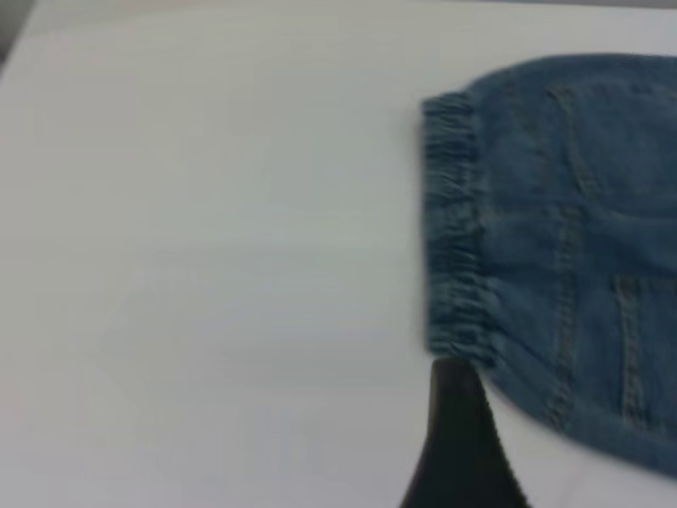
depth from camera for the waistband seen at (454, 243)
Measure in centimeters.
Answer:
Estimated at 49.6 centimeters.
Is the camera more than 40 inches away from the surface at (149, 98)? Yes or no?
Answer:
No.
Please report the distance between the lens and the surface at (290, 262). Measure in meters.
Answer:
I'd say 0.507 meters.
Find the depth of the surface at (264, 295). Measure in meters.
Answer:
Roughly 0.492 meters from the viewpoint.
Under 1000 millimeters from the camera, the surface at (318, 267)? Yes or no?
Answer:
Yes.
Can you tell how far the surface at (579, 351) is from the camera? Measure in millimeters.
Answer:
The surface at (579, 351) sits about 450 millimeters away.
